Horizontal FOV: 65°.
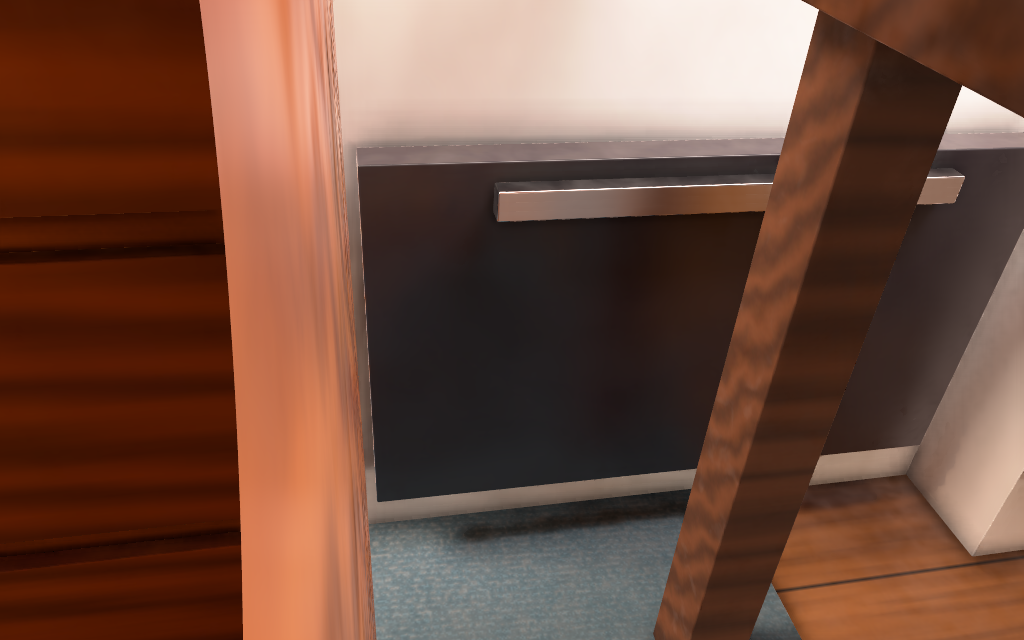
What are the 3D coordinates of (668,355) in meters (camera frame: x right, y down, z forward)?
(0.172, 0.039, 0.878)

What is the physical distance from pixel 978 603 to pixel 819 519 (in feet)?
0.674

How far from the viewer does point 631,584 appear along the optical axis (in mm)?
968

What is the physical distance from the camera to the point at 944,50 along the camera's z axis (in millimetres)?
341

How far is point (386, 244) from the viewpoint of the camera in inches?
28.81

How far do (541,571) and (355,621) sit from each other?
0.913m

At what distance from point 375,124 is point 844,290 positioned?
42.1cm

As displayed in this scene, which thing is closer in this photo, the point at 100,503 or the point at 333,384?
the point at 333,384

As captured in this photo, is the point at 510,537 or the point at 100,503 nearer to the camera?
the point at 100,503

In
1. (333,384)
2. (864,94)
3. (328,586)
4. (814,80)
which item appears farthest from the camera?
(814,80)

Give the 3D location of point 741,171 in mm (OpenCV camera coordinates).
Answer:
(218, -141, 759)

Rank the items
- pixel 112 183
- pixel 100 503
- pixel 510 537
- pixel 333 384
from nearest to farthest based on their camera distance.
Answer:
pixel 333 384 < pixel 112 183 < pixel 100 503 < pixel 510 537

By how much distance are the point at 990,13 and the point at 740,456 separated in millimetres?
427

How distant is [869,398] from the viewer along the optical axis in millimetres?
983

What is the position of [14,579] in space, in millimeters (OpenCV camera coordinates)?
(-385, 201, 619)

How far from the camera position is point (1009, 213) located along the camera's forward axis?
85.4cm

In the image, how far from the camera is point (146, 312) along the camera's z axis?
50.8 cm

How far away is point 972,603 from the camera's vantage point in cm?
100.0

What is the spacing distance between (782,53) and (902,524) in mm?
695

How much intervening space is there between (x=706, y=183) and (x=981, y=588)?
2.258ft

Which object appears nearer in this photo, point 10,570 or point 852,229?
point 852,229

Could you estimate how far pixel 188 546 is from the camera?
64.1cm

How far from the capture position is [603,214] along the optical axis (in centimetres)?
73.4
